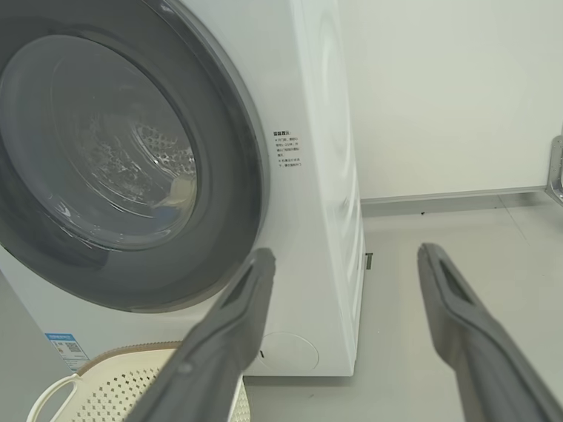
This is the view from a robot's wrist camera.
the surface at x=150, y=210 distance from lens = 64.4 centimetres
the surface at x=27, y=72 distance from lens = 53.4 centimetres
the surface at x=421, y=138 distance from lens = 105.8 centimetres
the surface at x=529, y=124 distance from lens = 97.1 centimetres
the surface at x=84, y=121 distance from lens = 59.2 centimetres
the surface at x=383, y=238 distance from lens = 108.6 centimetres
dist the surface at x=383, y=238 to the surface at x=84, y=121 = 80.5 centimetres
